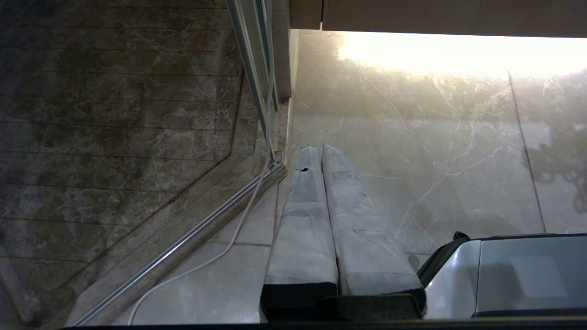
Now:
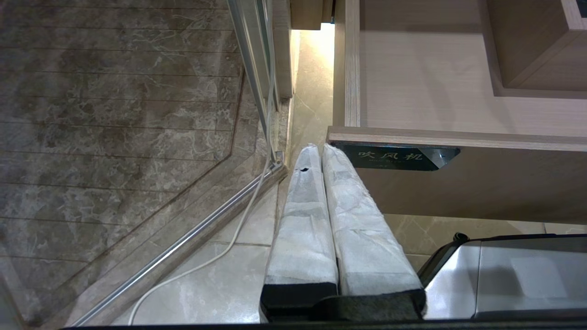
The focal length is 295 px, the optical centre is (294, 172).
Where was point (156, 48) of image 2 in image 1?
[154, 47]
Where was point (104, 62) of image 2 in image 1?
[103, 62]
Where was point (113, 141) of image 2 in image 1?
[112, 141]
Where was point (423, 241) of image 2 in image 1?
[423, 241]
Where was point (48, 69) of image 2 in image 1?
[46, 69]
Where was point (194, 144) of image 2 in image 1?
[193, 144]
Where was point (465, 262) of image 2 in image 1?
[465, 261]
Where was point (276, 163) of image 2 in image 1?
[275, 163]
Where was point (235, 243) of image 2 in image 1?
[235, 243]
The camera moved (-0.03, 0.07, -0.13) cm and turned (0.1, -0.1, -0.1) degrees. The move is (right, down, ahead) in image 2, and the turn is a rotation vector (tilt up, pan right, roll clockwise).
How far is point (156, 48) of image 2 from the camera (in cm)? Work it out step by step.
Match in image 1: (154, 47)
Lens distortion: small
Without the rotation = (154, 47) rotated by (-0.1, 0.1, 0.1) degrees = (155, 47)
Parallax in x = 155 - 156 = -1 px, too small to triangulate
Depth: about 78.6 cm
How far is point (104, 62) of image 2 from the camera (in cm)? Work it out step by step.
Match in image 1: (103, 62)
Lens distortion: small
Without the rotation = (103, 62) rotated by (-0.1, 0.1, 0.1) degrees = (104, 62)
Parallax in x = 104 - 104 = 0 px, too small to triangulate
Depth: about 77.0 cm
